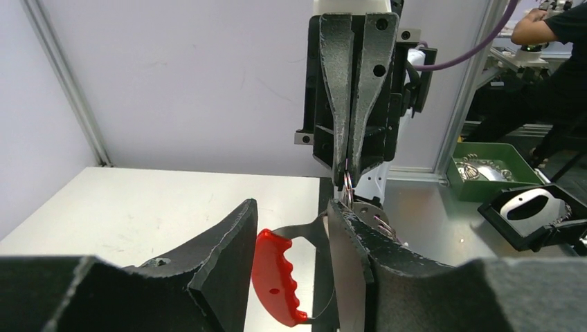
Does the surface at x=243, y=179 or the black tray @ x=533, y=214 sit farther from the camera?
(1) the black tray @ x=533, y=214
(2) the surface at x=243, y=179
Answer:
(2)
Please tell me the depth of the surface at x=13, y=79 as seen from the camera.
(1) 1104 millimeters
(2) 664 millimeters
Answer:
(2)
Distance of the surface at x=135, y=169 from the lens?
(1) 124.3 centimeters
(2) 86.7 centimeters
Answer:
(2)
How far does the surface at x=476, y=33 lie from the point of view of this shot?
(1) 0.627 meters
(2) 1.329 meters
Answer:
(1)
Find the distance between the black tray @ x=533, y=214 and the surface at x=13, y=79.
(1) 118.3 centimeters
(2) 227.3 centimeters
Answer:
(1)
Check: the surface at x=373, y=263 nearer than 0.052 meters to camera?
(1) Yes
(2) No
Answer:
(2)
